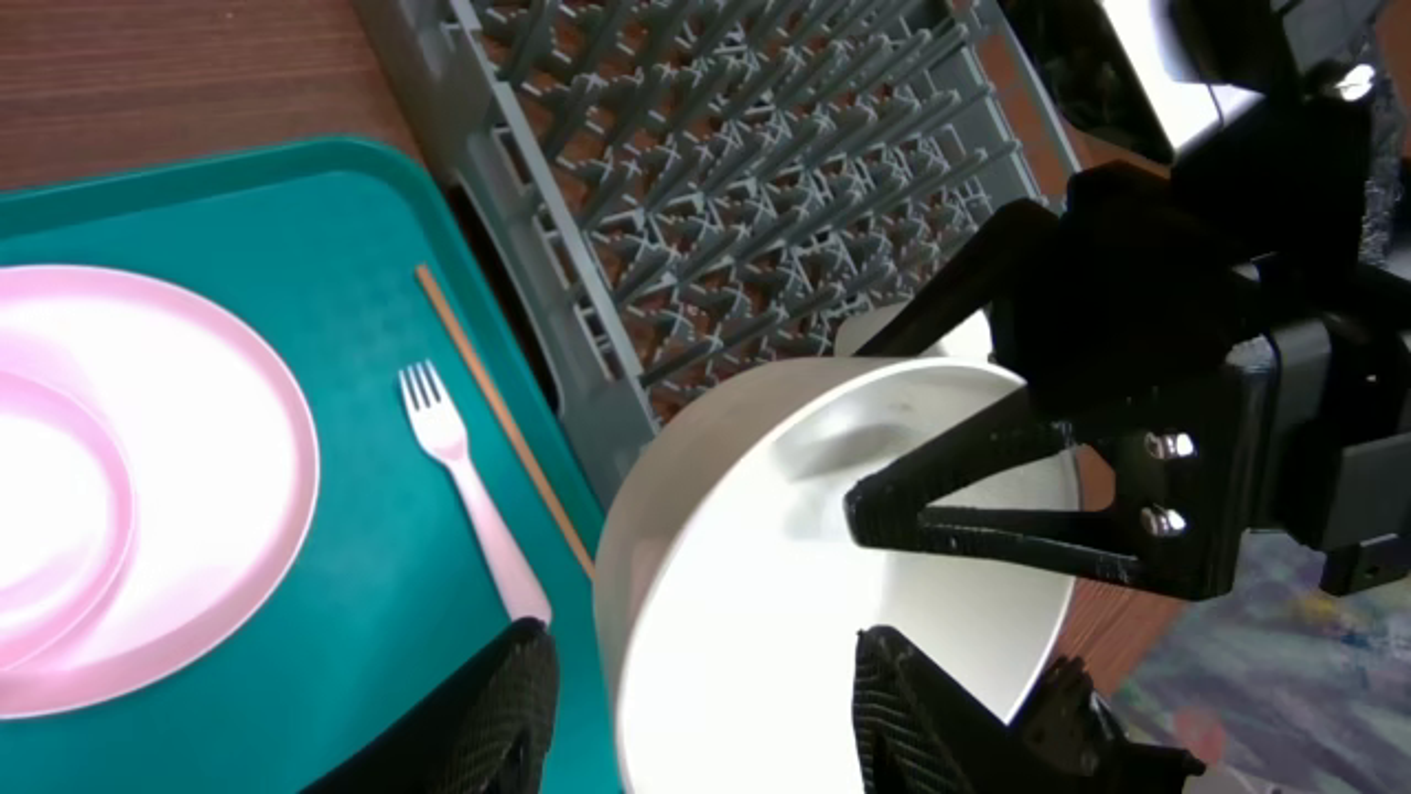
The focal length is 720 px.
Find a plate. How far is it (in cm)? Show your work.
Pixel: (192, 393)
Edges: (159, 281), (159, 678)
Size in pixels = 678 - 281 = 397 px
Actual size ≈ 17.6 cm
Depth = focal length * actual size / size in pixels = 720 * 17.6 / 397 = 31.9 cm
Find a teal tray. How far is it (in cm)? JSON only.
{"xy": [292, 230], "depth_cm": 38.0}
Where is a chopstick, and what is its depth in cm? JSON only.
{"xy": [424, 272], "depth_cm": 40.7}
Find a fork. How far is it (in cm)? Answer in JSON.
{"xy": [437, 426], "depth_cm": 38.9}
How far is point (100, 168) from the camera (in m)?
0.346
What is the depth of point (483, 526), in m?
0.387
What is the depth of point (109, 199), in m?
0.336
